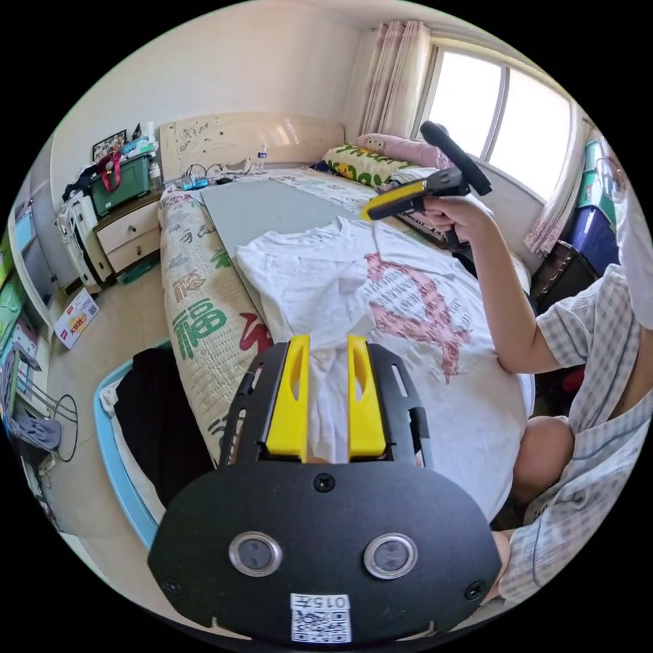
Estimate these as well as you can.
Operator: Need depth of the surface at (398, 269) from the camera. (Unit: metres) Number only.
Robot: 0.381
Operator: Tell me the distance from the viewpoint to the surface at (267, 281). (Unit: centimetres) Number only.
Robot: 30.4
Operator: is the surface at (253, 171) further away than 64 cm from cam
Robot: yep
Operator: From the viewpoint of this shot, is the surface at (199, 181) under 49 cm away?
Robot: nope
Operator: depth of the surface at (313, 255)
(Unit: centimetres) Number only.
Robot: 37.0
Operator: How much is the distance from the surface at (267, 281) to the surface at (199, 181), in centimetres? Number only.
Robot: 127.3
